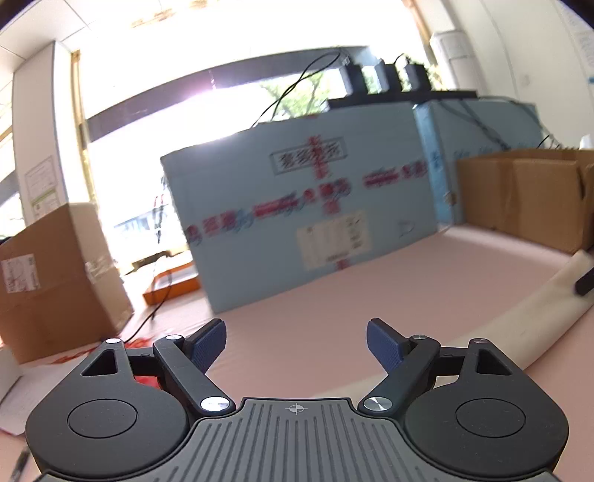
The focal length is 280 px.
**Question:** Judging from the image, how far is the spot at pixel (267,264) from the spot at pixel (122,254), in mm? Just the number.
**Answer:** 2452

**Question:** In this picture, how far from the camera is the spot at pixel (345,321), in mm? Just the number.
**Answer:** 331

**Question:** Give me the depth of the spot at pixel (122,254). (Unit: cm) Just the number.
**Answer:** 228.5

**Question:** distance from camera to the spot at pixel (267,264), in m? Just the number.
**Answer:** 0.460

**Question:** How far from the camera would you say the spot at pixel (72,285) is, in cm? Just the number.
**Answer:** 41.2

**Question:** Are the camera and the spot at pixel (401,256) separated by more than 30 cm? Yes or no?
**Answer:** Yes

